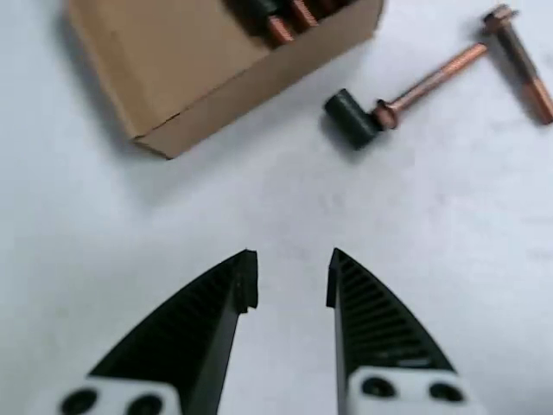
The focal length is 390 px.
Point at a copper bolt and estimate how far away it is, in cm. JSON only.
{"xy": [386, 112], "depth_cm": 20.9}
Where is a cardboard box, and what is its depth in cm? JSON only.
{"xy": [181, 68], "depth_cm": 23.7}
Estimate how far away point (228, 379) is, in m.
0.226
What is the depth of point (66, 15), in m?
0.248
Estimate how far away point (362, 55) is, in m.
0.224
